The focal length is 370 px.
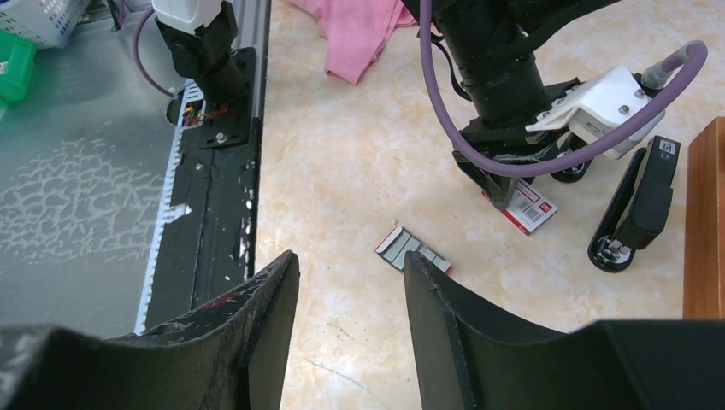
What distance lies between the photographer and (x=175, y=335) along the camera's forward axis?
6.7cm

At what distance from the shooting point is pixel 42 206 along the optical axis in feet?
1.682

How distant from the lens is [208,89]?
0.502m

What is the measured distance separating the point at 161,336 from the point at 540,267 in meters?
0.369

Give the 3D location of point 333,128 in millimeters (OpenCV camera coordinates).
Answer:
(-40, -106, 499)

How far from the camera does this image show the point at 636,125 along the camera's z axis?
21.2 cm

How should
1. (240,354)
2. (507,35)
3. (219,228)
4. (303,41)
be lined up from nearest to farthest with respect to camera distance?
1. (240,354)
2. (507,35)
3. (219,228)
4. (303,41)

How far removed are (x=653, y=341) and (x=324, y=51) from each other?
1.993ft

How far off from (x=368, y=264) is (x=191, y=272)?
206 millimetres

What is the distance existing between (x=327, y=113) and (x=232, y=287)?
0.262 meters

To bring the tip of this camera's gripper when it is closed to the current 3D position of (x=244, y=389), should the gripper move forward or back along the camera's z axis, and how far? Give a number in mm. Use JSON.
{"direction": "back", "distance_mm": 73}

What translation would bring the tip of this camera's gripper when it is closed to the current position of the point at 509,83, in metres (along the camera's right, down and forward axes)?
(0.119, -0.118, 0.139)

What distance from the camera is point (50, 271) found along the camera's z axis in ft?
1.503

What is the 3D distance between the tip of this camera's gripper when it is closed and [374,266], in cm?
25.2

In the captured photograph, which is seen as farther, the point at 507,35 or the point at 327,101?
the point at 327,101

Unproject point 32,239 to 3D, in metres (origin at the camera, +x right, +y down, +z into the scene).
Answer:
(-0.440, 0.043, 0.488)

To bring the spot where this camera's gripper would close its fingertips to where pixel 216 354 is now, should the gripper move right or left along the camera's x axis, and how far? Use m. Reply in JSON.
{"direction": "left", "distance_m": 0.020}

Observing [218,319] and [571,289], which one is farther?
[571,289]

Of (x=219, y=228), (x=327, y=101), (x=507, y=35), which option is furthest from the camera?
(x=327, y=101)

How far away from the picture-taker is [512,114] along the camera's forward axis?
0.300m

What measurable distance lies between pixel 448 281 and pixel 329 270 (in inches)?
12.01

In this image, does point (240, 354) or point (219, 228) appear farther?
point (219, 228)

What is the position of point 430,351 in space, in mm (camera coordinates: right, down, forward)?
(18, 38, 96)

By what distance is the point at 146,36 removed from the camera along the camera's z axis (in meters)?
0.674

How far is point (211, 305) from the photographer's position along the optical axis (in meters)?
0.090

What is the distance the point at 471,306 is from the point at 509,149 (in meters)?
0.255

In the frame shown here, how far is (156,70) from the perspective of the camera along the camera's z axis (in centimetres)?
61.9
